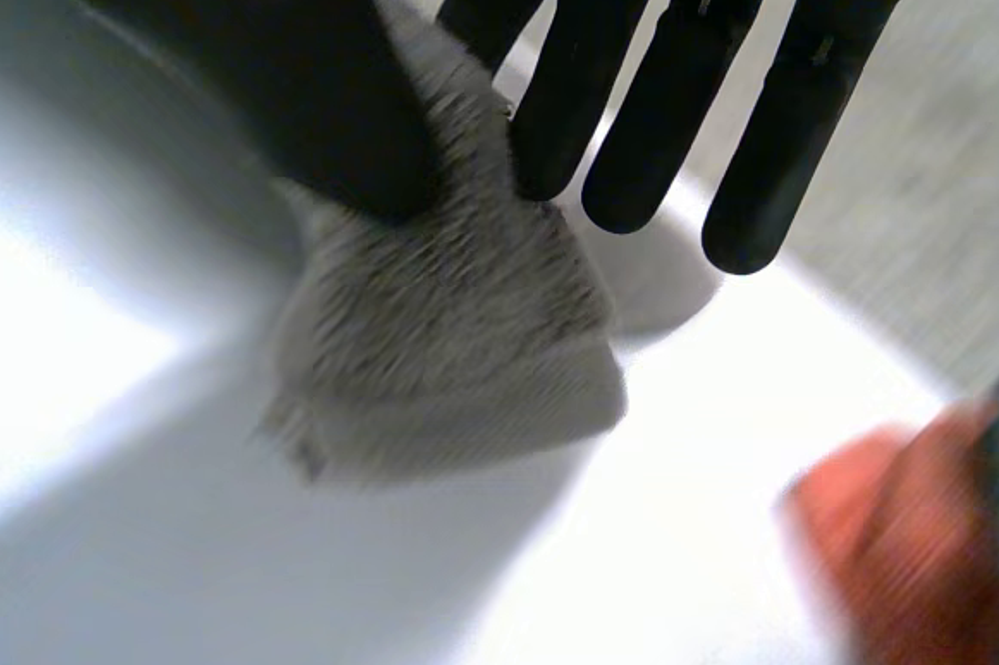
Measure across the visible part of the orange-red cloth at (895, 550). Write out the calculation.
Physical size ≈ 5.0 cm
Edges: (819, 562), (991, 537)
Size in pixels = √((991 - 819)² + (562 - 537)²) = 174 px
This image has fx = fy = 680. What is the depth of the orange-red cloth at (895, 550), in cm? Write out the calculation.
Depth = focal length × physical size / size in pixels = 680 × 5.0 / 174 = 19.5 cm
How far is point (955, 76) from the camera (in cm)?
45.3
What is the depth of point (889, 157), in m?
0.482
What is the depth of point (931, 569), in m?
0.183
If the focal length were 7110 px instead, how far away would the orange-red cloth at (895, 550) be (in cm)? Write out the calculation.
Depth = focal length × physical size / size in pixels = 7110 × 5.0 / 174 = 204.3 cm
